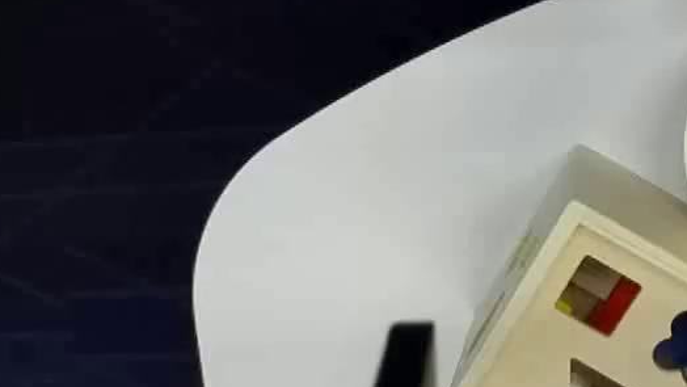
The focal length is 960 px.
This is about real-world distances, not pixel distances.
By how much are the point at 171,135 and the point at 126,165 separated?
0.085 meters

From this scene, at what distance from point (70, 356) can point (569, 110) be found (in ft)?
3.880

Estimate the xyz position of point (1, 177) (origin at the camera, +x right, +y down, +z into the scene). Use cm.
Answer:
(-49.1, -2.0, 152.7)

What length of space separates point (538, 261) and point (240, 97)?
0.979 m

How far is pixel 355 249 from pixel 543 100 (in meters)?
0.158

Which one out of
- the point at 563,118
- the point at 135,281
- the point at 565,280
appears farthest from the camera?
the point at 135,281

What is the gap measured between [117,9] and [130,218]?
300mm

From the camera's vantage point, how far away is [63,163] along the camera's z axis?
149.7 centimetres

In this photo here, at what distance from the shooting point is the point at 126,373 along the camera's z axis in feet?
5.141

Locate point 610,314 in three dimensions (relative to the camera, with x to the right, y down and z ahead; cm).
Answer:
(13.9, 6.3, 48.5)

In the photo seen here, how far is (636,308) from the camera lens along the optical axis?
472 mm

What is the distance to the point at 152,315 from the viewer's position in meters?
1.529

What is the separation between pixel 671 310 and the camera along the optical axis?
1.531ft

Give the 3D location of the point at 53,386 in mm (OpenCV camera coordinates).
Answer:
(-449, 307, 1604)

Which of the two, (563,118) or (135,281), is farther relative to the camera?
(135,281)

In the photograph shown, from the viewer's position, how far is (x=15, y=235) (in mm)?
1548

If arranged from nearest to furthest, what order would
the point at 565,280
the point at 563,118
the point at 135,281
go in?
the point at 565,280 < the point at 563,118 < the point at 135,281

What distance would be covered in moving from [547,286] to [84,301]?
1183 mm

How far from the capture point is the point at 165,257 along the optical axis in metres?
1.499

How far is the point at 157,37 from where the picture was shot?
4.630 feet

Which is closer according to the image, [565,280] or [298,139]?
[565,280]

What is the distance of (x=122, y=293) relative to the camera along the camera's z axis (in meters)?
1.531
